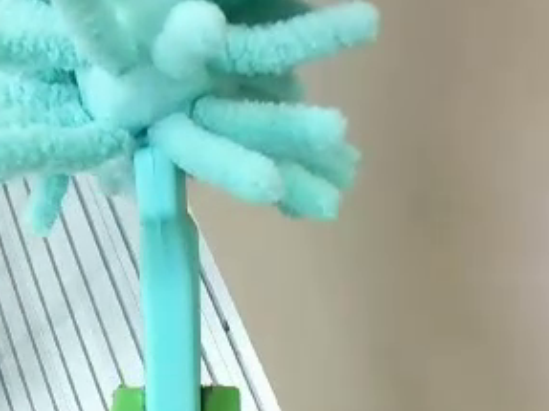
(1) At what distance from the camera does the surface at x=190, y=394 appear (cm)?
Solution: 11.5 centimetres from the camera.
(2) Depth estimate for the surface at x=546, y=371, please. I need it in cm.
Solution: Its depth is about 35.2 centimetres.
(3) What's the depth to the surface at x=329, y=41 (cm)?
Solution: Maybe 10.7 centimetres.
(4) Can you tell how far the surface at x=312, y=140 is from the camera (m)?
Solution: Close to 0.108 metres.
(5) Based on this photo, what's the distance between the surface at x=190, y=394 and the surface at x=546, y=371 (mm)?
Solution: Looks like 294 millimetres.
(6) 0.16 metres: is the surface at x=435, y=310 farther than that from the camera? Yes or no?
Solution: yes
